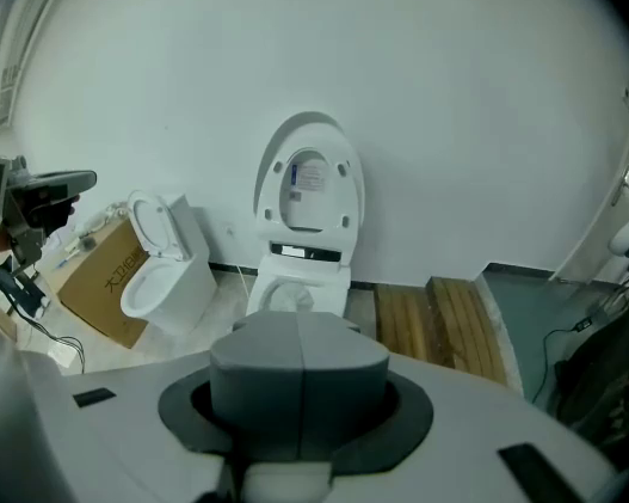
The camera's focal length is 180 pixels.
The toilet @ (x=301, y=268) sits 0.779 m from the camera.
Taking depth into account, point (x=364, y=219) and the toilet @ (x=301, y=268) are 0.390 m apart.
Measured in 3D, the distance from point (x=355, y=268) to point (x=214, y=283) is 0.976 m.
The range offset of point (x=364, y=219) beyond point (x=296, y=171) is 0.215 m.
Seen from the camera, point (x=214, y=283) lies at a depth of 1.163 m.
